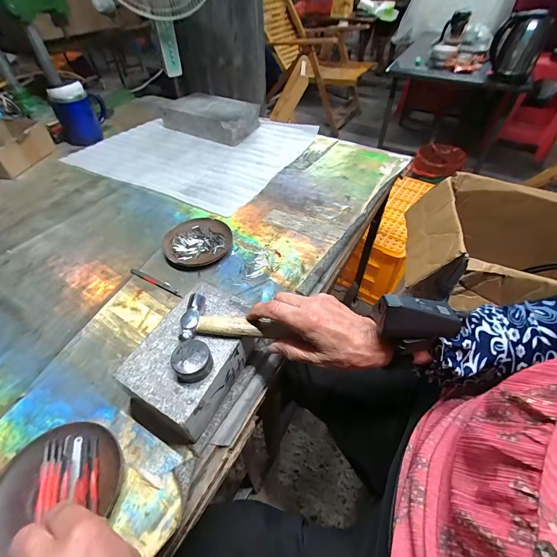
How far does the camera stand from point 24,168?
68.1cm

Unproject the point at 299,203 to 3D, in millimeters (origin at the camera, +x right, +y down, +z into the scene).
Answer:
(44, -155, 613)

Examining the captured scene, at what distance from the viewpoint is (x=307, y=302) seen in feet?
0.964

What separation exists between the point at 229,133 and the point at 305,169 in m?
0.230

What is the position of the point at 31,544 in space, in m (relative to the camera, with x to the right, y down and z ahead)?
(-0.163, 0.175, 0.196)

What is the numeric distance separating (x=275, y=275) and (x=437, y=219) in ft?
0.968

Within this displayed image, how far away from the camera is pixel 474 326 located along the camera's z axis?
0.295m

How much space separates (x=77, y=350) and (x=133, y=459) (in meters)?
0.165

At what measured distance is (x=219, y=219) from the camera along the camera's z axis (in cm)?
55.2

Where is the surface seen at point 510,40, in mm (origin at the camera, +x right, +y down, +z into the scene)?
(962, -985, 1234)

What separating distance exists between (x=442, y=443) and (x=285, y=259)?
1.068 feet

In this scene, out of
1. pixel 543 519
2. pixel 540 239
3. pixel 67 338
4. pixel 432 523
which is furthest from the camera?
pixel 540 239

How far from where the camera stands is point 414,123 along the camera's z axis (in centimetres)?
239.8

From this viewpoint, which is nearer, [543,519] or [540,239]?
[543,519]

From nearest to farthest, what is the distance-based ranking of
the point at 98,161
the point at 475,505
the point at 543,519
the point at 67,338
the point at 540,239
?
the point at 543,519 < the point at 475,505 < the point at 67,338 < the point at 540,239 < the point at 98,161

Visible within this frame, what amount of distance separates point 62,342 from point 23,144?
559 millimetres

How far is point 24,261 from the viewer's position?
19.49 inches

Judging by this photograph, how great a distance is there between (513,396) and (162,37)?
149.8cm

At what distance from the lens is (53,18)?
0.838 metres

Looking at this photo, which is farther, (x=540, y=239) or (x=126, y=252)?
(x=540, y=239)

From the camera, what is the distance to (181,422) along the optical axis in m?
0.273

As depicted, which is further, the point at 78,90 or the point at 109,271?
the point at 78,90

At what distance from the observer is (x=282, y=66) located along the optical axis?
201.3cm
